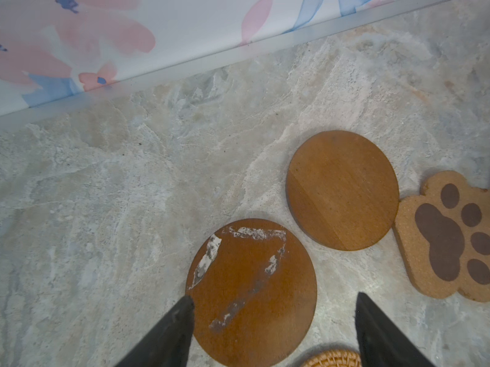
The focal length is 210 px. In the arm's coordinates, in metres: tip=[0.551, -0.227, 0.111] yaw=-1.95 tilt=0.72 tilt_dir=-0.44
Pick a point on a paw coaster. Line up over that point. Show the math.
Paw coaster: pixel (452, 242)
Going straight down, the gripper lands at: (263, 278)
Offset right in the picture ≈ 0.182 m
Offset up in the picture ≈ 0.027 m
Picture right, in the arm's axes = (cos(yaw), sin(yaw)) = (cos(-1.95), sin(-1.95)) = (-0.370, -0.929)
Picture up, in the arm's axes = (-sin(yaw), cos(yaw)) = (0.929, -0.370)
Move = offset right * picture right + offset up * picture up = 0.182 * (-0.370, -0.929) + 0.027 * (0.929, -0.370) = (-0.042, -0.179) m
Target = tip + move = (0.551, -0.227) + (-0.042, -0.179) = (0.509, -0.406) m
Length of the move = sqrt((-0.042)^2 + (-0.179)^2) = 0.184 m
Lined up to begin with (within 0.02 m)? 0.184 >= 0.02, so no
